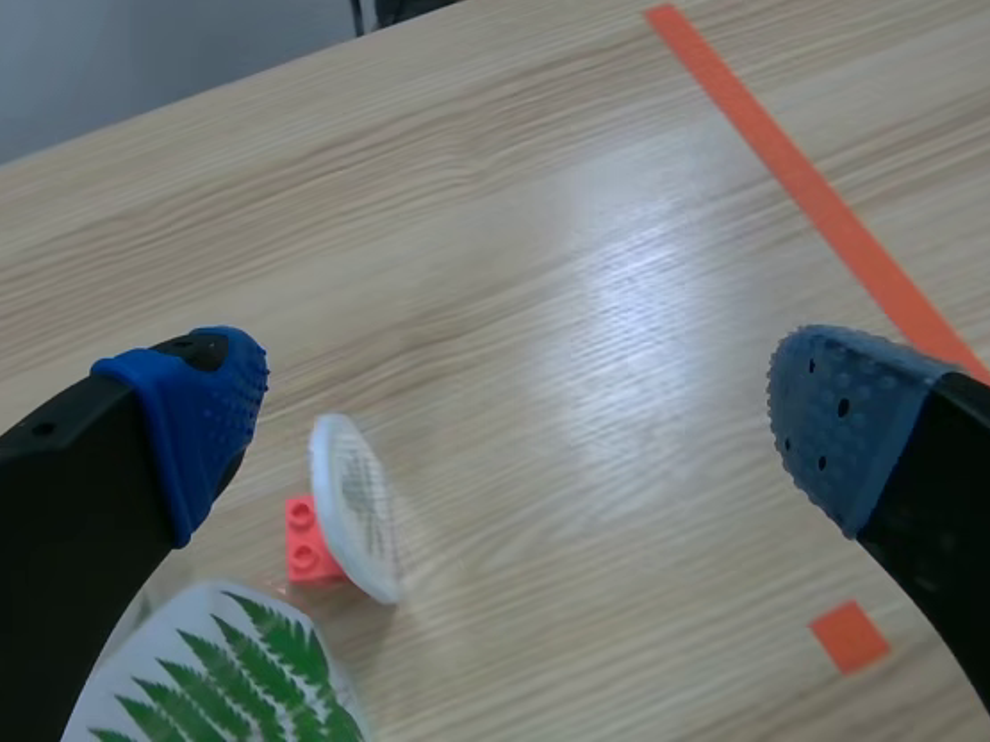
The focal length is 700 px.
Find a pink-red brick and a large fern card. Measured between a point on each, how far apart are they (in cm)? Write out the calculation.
Pink-red brick: at (304, 539), depth ~ 26.9 cm
Large fern card: at (225, 675), depth ~ 24.6 cm
Offset in the image plane ~ 4.7 cm
Depth offset = 26.9 - 24.6 = 2.3 cm
Straight-line distance = sqrt(offset in the image plane**2 + depth offset**2) = sqrt(4.7**2 + 2.3**2) = 5.2 cm
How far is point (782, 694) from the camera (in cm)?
24.2
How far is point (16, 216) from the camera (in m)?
0.39
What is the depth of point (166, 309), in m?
0.35
